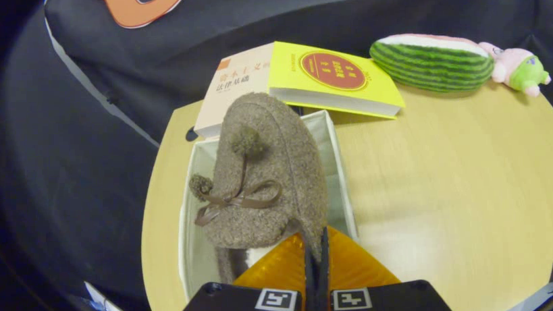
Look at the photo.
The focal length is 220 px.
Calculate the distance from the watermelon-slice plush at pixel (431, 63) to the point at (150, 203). 75.1 cm
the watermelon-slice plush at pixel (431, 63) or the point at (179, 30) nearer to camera the watermelon-slice plush at pixel (431, 63)
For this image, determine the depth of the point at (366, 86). 35.7 cm
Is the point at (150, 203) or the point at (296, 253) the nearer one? the point at (296, 253)
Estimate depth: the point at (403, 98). 41.1 cm
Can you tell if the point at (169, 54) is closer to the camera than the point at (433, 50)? no
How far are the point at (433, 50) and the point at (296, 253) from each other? 43.4 cm
